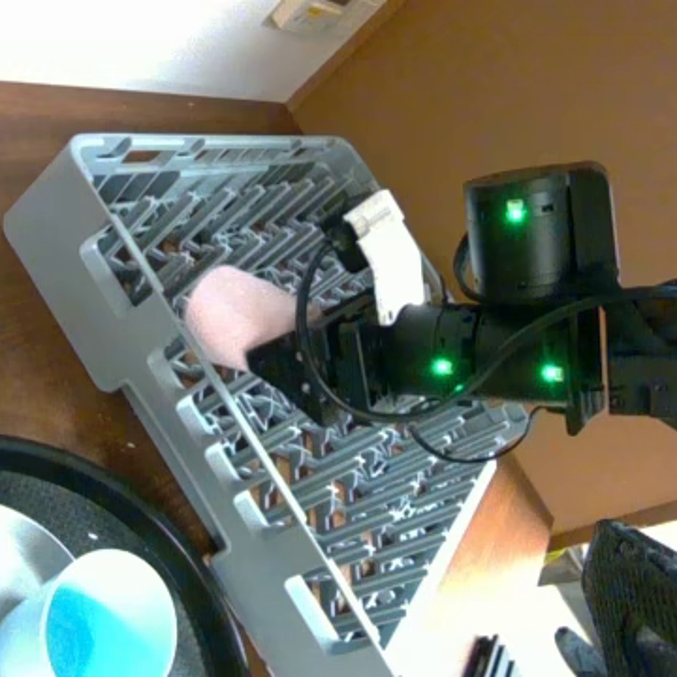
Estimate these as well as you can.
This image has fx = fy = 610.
[request] Which way should the blue cup be pushed to move it toward the middle of the photo, right or left?
[reply] right
[request] Would the blue cup be left of centre in a horizontally flipped copy of this image?
[reply] no
